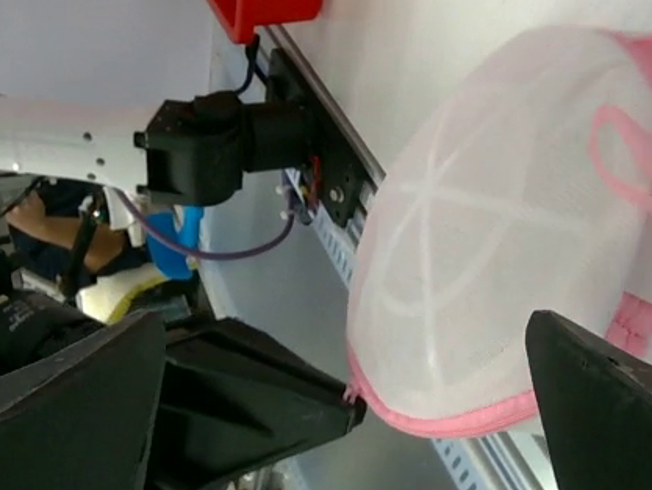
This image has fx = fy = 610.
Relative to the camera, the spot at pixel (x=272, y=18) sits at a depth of 19.5 inches.
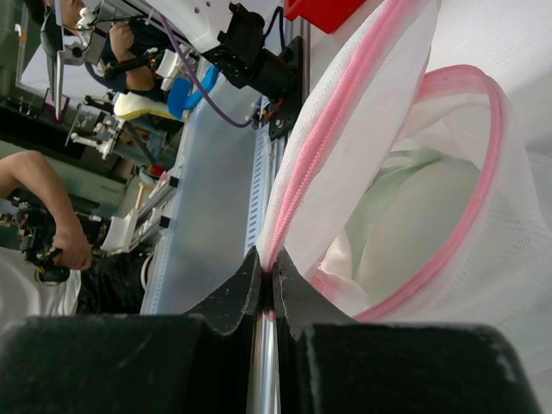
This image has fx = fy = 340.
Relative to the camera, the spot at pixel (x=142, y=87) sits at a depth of 63.7 inches.
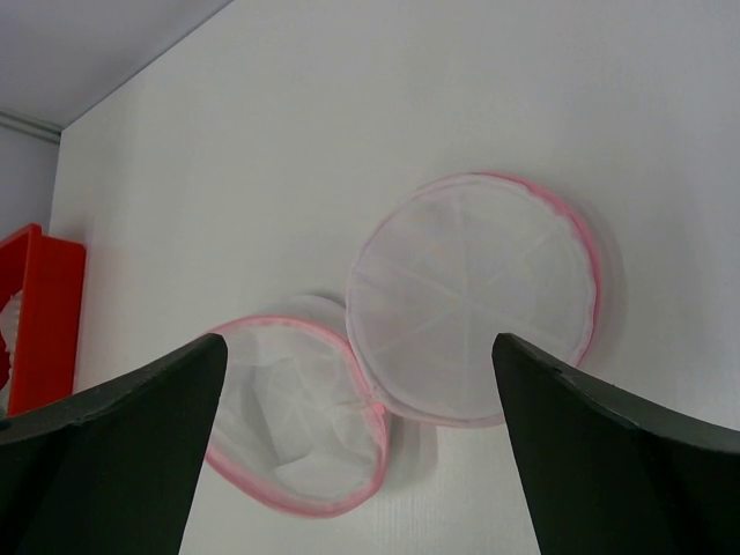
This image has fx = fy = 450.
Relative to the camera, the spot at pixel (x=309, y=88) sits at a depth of 16.9 inches.
